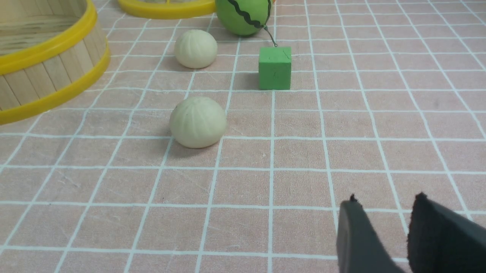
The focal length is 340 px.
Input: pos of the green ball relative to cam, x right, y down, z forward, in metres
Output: (-0.008, -0.167, 0.450)
